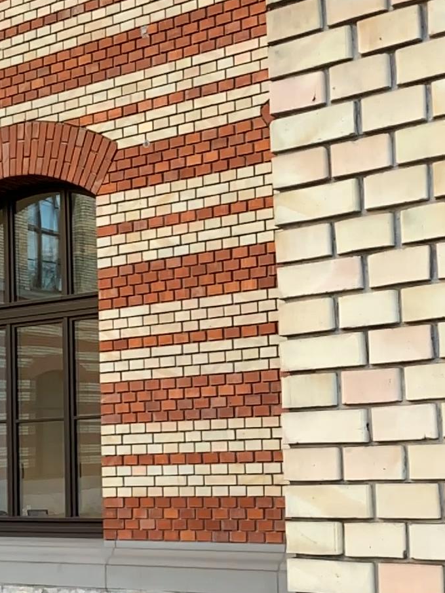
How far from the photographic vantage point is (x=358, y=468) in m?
1.84

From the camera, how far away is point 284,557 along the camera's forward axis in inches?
75.5

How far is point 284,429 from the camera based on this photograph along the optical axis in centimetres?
195

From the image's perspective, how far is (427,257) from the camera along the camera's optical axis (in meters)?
1.80

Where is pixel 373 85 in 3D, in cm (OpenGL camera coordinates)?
(27, 38, -189)

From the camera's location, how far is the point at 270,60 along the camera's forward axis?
81.1 inches

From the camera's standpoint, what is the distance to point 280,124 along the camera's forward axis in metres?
2.01

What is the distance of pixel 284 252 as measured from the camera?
1983 millimetres

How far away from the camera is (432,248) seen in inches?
70.7

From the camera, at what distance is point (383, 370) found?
1.83 meters
